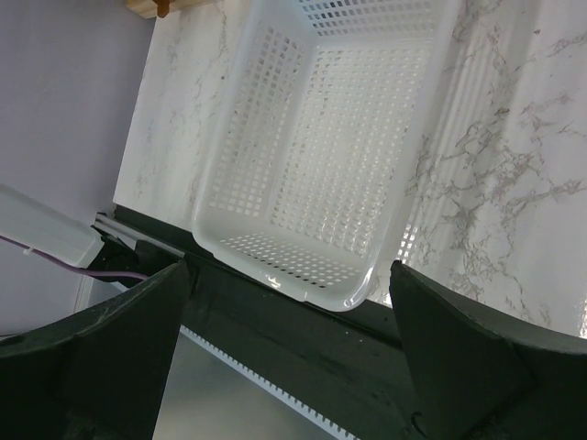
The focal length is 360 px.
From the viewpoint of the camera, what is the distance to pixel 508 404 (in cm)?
6.7

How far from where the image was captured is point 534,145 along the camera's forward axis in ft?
1.11

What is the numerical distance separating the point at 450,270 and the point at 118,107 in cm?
81.0

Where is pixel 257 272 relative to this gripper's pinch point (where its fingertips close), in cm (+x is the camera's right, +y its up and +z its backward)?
(-3.5, -3.5, -23.9)

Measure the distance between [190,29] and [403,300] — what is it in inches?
29.97

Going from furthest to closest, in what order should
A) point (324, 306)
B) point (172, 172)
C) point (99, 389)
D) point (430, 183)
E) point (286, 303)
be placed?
point (172, 172), point (286, 303), point (430, 183), point (324, 306), point (99, 389)

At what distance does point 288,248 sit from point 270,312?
0.339ft

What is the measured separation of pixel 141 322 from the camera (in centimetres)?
10.3

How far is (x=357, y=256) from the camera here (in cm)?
43.4

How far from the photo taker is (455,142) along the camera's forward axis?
0.38 m

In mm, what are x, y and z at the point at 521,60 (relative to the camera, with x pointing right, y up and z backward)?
(230, 161, -355)

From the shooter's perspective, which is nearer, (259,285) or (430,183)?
(430,183)

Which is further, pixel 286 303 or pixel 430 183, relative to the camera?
pixel 286 303

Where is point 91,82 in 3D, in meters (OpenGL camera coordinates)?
(-0.445, 0.308, -0.786)

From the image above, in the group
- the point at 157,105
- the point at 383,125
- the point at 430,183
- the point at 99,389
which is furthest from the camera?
the point at 157,105

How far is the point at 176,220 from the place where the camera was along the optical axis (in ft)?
2.18

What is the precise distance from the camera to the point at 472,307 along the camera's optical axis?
9.4 cm

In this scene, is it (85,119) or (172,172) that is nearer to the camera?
(172,172)

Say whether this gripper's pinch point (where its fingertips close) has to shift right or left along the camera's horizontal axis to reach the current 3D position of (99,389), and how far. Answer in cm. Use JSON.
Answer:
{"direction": "left", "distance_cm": 4.2}

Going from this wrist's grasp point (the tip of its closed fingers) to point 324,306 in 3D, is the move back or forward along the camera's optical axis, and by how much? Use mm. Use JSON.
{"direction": "forward", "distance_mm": 185}

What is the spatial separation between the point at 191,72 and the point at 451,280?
1.976 feet

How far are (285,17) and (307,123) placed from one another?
135mm

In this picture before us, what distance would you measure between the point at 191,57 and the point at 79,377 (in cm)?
74.1

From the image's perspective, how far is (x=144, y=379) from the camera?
0.10 meters

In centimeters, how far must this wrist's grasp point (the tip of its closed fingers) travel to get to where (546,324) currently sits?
29.3

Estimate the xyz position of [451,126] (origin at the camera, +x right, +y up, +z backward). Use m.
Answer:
(0.174, 0.102, -0.388)

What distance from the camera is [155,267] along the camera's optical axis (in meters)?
0.62
